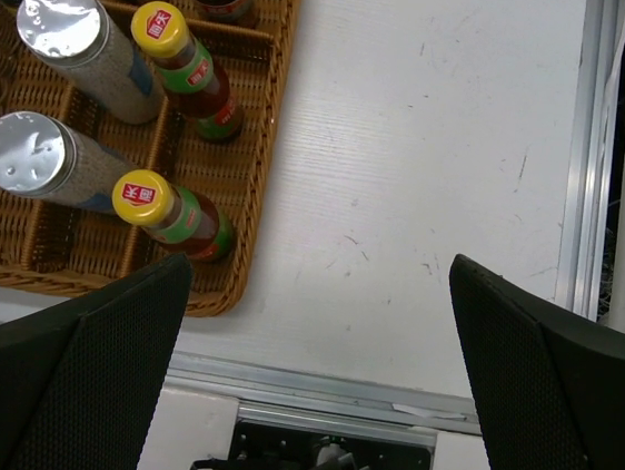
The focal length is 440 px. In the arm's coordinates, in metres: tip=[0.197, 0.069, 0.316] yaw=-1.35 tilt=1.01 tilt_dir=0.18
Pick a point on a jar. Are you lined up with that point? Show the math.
Jar: at (66, 27)
Spot straight below the gripper: (310, 267)
Gap right in the image ~ -0.178 m
Gap up in the image ~ 0.165 m
Image right, in the arm's axes = (cos(yaw), sin(yaw)) = (cos(-1.35), sin(-1.35)) = (0.219, -0.976)
Image up, in the arm's axes = (-sin(yaw), cos(yaw)) = (0.976, 0.219)
Move = gap right * image right + gap up * image up = -0.178 * (0.219, -0.976) + 0.165 * (0.976, 0.219) = (0.122, 0.210) m
Goal = tip + move = (0.197, 0.069) + (0.122, 0.210) = (0.319, 0.279) m
Length of the move = sqrt(0.122**2 + 0.210**2) = 0.243 m
Lined up (within 0.02 m)? 0.243 >= 0.02, so no
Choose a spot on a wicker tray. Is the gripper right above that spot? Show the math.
Wicker tray: at (43, 247)
Spot straight below the gripper: (310, 267)
Gap right in the image ~ -0.247 m
Gap up in the image ~ 0.014 m
Image right, in the arm's axes = (cos(yaw), sin(yaw)) = (cos(-1.35), sin(-1.35)) = (0.219, -0.976)
Image up, in the arm's axes = (-sin(yaw), cos(yaw)) = (0.976, 0.219)
Move = gap right * image right + gap up * image up = -0.247 * (0.219, -0.976) + 0.014 * (0.976, 0.219) = (-0.040, 0.244) m
Goal = tip + move = (0.197, 0.069) + (-0.040, 0.244) = (0.157, 0.313) m
Length of the move = sqrt((-0.040)**2 + 0.244**2) = 0.247 m
Lined up (within 0.02 m)? 0.247 >= 0.02, so no
